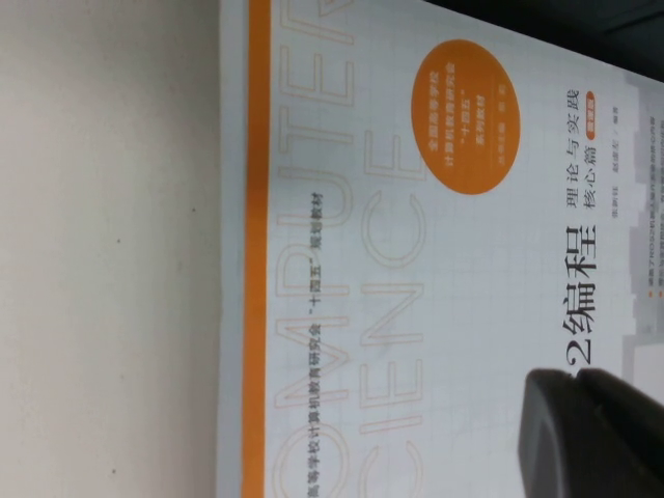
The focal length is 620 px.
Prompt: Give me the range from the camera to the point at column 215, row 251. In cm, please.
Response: 22.1 cm

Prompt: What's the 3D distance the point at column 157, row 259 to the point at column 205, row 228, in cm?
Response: 2.0 cm

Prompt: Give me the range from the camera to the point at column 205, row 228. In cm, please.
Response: 22.0 cm

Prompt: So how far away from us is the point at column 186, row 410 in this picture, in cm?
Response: 21.4 cm

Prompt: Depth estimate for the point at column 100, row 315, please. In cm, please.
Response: 20.0 cm

